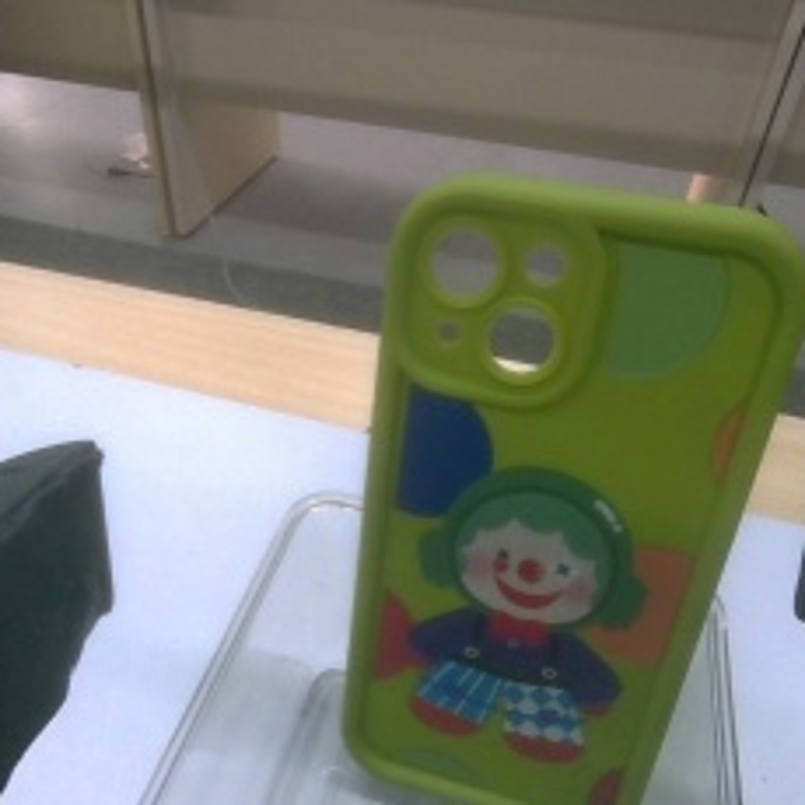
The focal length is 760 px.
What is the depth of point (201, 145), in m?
1.740
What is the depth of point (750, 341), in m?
0.136
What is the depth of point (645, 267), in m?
0.135
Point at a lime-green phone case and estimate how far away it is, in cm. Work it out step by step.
Pixel: (579, 526)
Edges: (367, 482), (734, 535)
Size in the image = √((734 − 367)² + (535 − 482)²) = 371 px
Actual size ≈ 7.5 cm
Distance = focal length × actual size ÷ size in the image = 760 × 7.5 ÷ 371 = 15.4 cm
